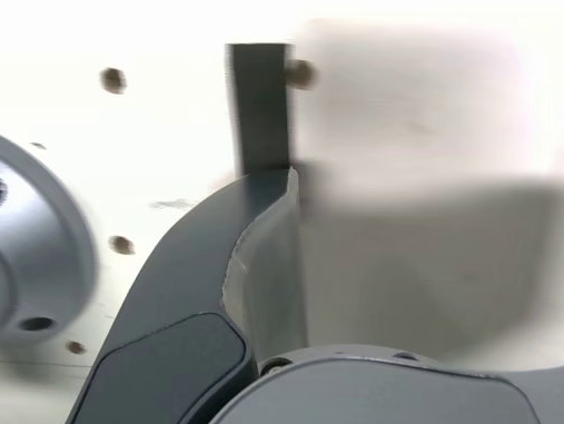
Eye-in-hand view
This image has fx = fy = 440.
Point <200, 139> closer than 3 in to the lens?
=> nope
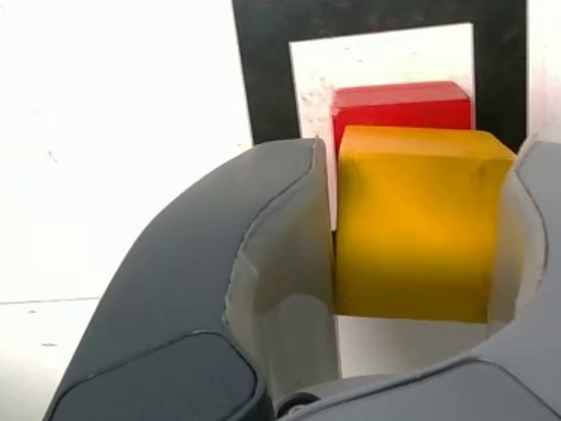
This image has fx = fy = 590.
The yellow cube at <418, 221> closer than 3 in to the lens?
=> nope
